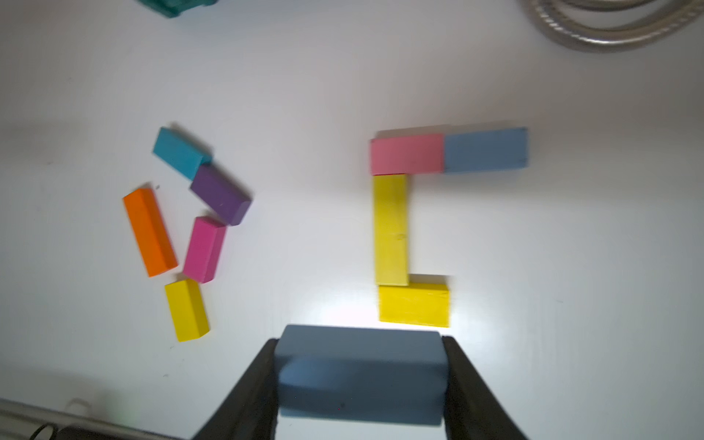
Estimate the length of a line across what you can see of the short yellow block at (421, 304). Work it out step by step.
Physical size ≈ 5.9 cm
Edges: (378, 301), (449, 306)
Apparent size = √((449 - 378)² + (306 - 301)²) = 71 px
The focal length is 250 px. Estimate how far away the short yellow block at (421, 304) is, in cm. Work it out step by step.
Distance = focal length · physical size / apparent size = 250 · 5.9 / 71 = 20.8 cm
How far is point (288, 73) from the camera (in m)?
0.241
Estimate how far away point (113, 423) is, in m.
0.313
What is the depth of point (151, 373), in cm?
29.3
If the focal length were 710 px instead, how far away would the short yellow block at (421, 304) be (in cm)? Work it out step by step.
Distance = focal length · physical size / apparent size = 710 · 5.9 / 71 = 59.0 cm
